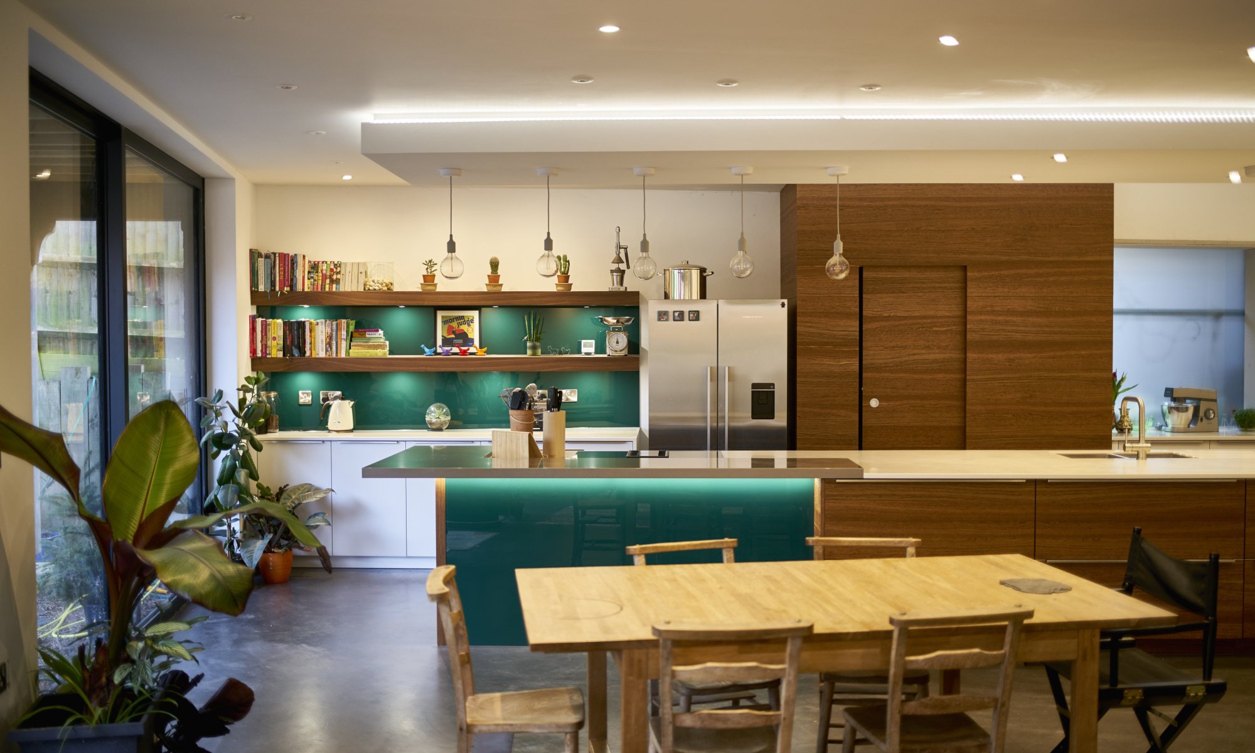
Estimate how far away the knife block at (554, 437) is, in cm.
515.6
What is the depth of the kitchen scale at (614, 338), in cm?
763.7
